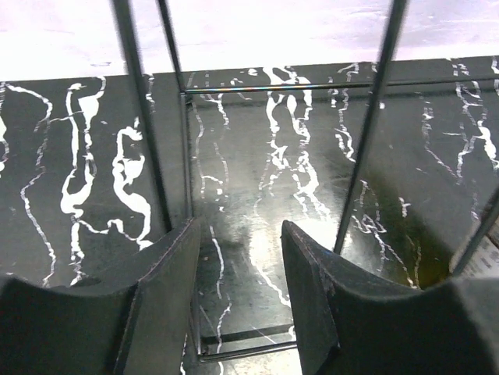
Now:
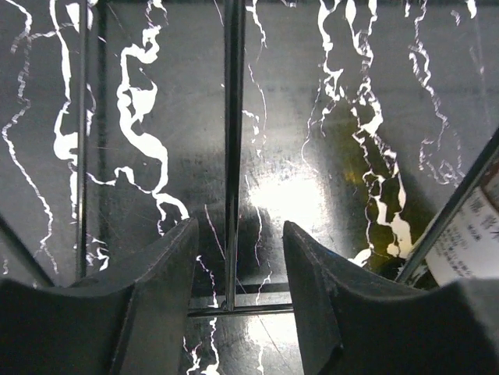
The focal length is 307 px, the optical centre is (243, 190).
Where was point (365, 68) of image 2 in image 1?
[303, 144]
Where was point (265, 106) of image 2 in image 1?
[227, 173]
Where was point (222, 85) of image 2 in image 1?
[194, 157]
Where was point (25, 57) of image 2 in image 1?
[44, 135]
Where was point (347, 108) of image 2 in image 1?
[290, 174]
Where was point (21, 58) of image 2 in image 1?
[41, 136]
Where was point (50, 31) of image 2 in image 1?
[65, 116]
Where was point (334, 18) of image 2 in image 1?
[280, 108]
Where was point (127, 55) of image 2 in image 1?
[122, 134]
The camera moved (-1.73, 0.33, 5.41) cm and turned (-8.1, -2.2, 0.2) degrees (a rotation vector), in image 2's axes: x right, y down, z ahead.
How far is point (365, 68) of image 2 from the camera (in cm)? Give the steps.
Match in image 1: (303, 144)
Lens distortion: small
With the camera's turn undone = (303, 144) rotated by (8.1, 2.2, -0.2) degrees = (317, 98)
Shift in x = 317 − 365 = -48 px
Pixels from centre = 317 − 243 = 74 px
Depth = (focal length × move right − pixels from centre × move ahead) ÷ shift = (307 × (-1.73) − 74 × 5.41) ÷ (-48) = (-531.11 − 400.34) ÷ (-48) = -931.45 ÷ (-48) = 19.4 cm
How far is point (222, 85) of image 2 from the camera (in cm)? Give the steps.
Match in image 1: (194, 157)
Lens distortion: small
With the camera's turn undone = (194, 157) rotated by (8.1, 2.2, -0.2) degrees = (205, 113)
Shift in y = 113 − 85 = 28 px
Pixels from centre = 113 − 190 = -77 px
Depth = (focal length × move down − pixels from centre × move ahead) ÷ shift = (307 × 0.33 − (-77) × 5.41) ÷ 28 = (101.31 − (-416.57)) ÷ 28 = 517.88 ÷ 28 = 18.5 cm
